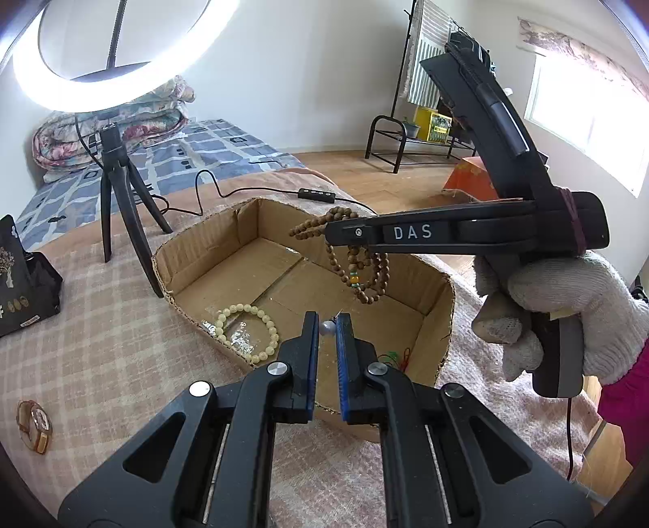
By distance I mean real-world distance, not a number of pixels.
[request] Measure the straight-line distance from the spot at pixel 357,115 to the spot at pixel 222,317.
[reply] ~2072 millimetres
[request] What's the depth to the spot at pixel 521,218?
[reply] Looks like 70 millimetres.
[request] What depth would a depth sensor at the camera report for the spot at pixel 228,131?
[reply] 952 millimetres or so.
